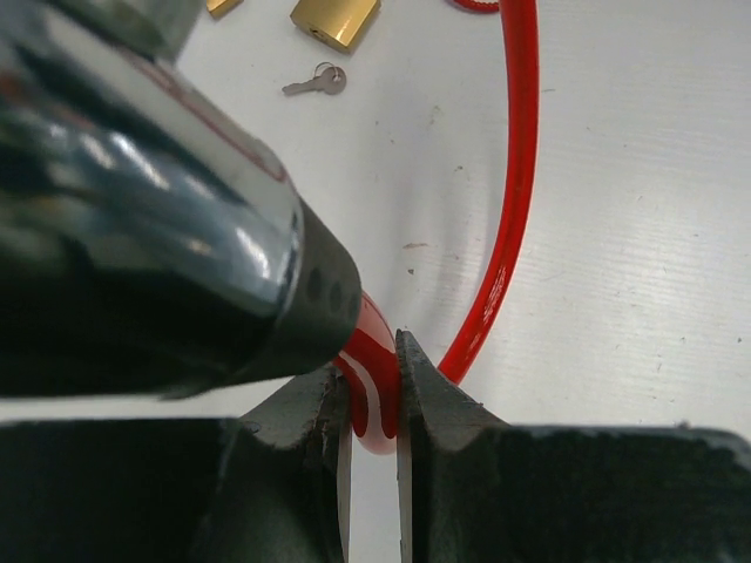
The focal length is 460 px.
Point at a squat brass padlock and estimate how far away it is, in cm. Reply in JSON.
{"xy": [337, 22], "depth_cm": 29.6}
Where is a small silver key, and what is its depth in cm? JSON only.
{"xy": [332, 81], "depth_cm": 30.8}
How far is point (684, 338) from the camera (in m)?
0.263
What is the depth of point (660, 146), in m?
0.272
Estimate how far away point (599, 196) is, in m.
0.276
